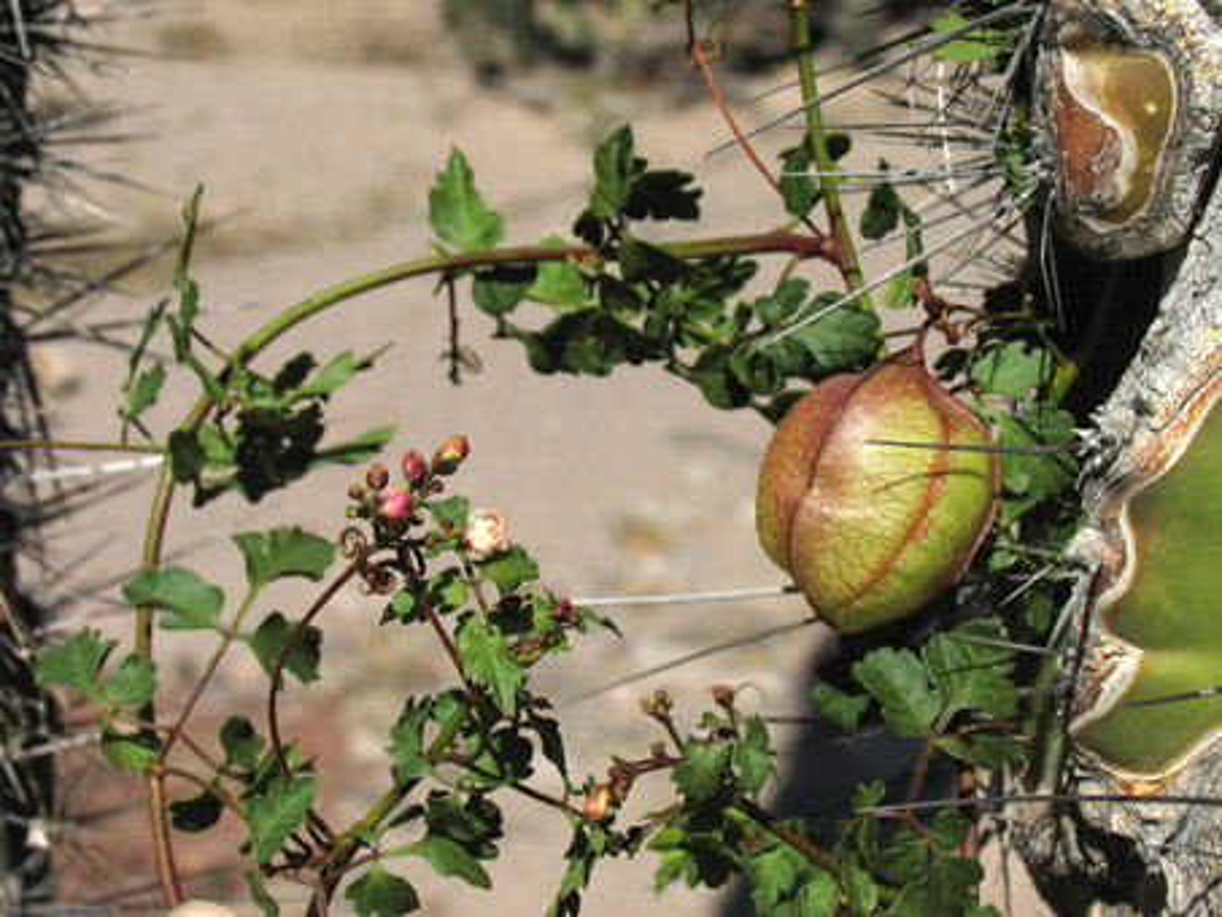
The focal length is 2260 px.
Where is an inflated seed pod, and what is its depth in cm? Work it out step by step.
Location: (875, 494)
Edge pixels: (834, 627), (918, 346)
Size in the image = sqrt((918 - 834)**2 + (627 - 346)**2) = 293 px
True size ~ 3.5 cm
Depth = focal length * true size / size in the image = 2260 * 3.5 / 293 = 27.0 cm
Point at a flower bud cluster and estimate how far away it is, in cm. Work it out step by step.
Location: (408, 492)
Edge pixels: (346, 513), (468, 454)
Size in the image = sqrt((468 - 346)**2 + (513 - 454)**2) = 136 px
True size ~ 1.5 cm
Depth = focal length * true size / size in the image = 2260 * 1.5 / 136 = 24.9 cm
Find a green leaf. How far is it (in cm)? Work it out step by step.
Location: (147, 378)
Edge pixels: (125, 440), (157, 303)
Size in the image = sqrt((157 - 125)**2 + (440 - 303)**2) = 141 px
True size ~ 1.8 cm
Depth = focal length * true size / size in the image = 2260 * 1.8 / 141 = 28.9 cm
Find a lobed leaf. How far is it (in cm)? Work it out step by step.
Location: (176, 597)
Edge pixels: (130, 581), (219, 613)
Size in the image = sqrt((219 - 130)**2 + (613 - 581)**2) = 95 px
True size ~ 1.2 cm
Depth = focal length * true size / size in the image = 2260 * 1.2 / 95 = 28.5 cm
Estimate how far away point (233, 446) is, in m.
0.302
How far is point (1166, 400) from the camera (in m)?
0.257
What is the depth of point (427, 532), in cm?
25.9
